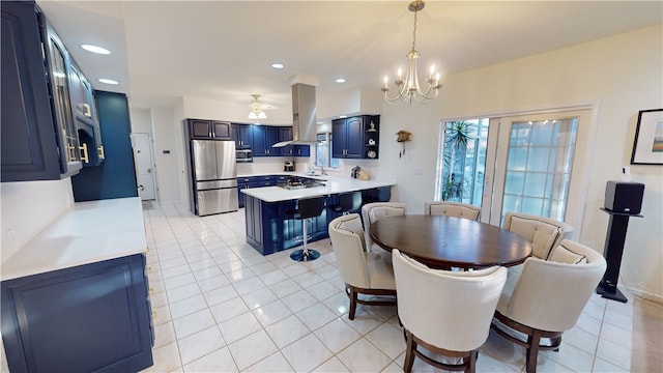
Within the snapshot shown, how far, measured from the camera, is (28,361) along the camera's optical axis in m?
1.37

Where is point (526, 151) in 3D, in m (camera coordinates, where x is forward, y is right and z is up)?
(3.41, 2.66, 0.47)

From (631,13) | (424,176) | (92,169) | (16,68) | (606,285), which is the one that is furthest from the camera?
(424,176)

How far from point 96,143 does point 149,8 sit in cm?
184

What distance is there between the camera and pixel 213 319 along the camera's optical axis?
2289mm

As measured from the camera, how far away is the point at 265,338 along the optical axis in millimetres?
2066

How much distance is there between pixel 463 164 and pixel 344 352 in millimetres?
4167

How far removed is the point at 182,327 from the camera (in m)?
2.19

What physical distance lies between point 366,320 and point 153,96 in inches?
236

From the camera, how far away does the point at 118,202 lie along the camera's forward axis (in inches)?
126

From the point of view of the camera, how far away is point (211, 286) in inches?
112

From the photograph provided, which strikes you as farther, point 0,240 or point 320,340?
point 320,340

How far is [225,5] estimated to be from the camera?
6.70 feet

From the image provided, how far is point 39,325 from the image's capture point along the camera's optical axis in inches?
54.2

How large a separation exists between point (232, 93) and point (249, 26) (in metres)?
3.00

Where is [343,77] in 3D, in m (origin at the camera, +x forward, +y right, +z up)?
(4.01, 0.19, 1.75)

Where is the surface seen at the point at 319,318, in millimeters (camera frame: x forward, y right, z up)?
(2303, -110, -1214)

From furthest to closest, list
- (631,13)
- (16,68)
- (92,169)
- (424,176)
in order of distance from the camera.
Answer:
(424,176) → (92,169) → (631,13) → (16,68)

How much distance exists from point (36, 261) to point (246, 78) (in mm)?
3405

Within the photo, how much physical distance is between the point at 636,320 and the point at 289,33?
424 cm

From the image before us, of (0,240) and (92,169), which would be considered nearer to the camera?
(0,240)

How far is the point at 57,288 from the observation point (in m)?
1.40

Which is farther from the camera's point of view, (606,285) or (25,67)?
(606,285)
